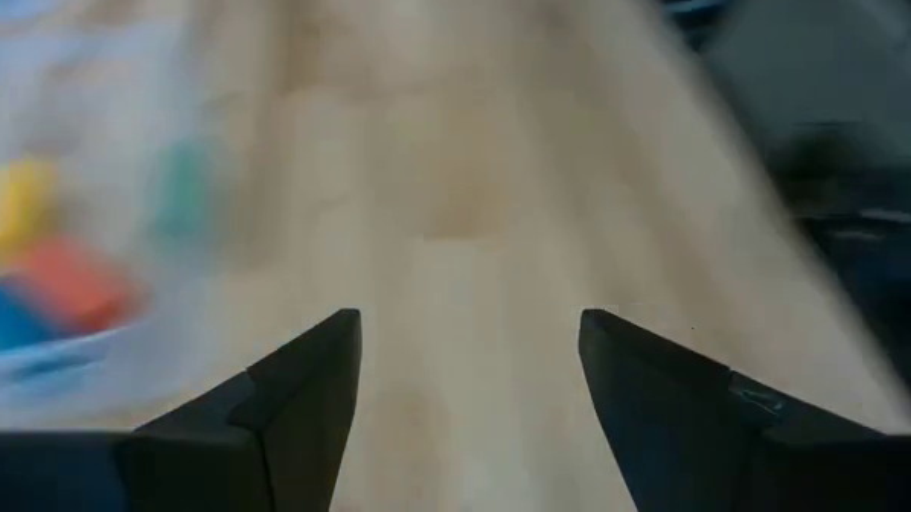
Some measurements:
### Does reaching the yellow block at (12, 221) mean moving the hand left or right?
That's left.

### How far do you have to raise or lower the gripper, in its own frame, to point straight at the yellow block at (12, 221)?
It's 0.9 inches down in the gripper's frame.

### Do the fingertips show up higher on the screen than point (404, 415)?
Yes.

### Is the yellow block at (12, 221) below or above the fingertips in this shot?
In the shot, the yellow block at (12, 221) is above the fingertips.

